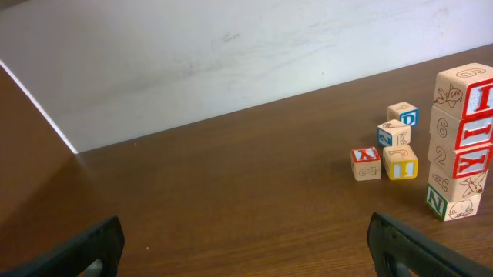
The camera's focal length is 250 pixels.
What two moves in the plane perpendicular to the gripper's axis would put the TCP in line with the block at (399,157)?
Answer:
18.5cm to the right, then 8.0cm down
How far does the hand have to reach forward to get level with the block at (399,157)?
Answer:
19.0cm
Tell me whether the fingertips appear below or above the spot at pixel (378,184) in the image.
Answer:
below
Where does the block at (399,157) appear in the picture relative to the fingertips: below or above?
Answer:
above
